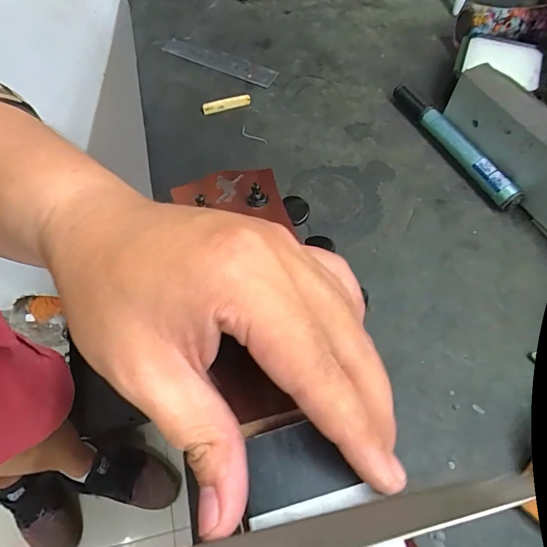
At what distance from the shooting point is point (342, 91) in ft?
1.215

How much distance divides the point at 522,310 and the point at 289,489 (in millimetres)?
216

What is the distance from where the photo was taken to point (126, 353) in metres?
0.128

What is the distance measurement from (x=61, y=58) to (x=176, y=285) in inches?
21.23

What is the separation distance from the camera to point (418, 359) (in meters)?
0.253

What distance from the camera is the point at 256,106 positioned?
360 mm

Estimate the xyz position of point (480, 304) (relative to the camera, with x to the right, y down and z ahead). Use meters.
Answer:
(0.141, 0.021, 0.270)

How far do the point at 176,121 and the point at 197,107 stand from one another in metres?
0.023

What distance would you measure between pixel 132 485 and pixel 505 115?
35.74 inches

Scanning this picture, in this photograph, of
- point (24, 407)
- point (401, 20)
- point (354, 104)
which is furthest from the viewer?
point (24, 407)

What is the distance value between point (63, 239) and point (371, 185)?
24.2cm

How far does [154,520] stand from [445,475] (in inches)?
32.48

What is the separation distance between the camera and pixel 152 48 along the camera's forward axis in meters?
0.388

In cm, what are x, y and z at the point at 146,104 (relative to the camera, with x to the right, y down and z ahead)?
(-11.9, -15.8, 37.1)

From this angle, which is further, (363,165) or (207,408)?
(363,165)

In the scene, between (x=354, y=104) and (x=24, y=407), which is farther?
(x=24, y=407)

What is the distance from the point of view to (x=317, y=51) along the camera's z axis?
1.278 ft

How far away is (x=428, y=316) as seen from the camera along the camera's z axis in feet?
0.874

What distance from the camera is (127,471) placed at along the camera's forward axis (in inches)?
32.93

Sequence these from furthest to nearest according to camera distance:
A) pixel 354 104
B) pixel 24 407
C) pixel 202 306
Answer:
pixel 24 407, pixel 354 104, pixel 202 306

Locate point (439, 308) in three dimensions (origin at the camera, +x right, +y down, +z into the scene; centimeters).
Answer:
(11.2, 2.4, 26.9)

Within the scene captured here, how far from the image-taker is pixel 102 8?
48.5cm

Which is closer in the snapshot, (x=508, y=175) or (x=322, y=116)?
(x=508, y=175)
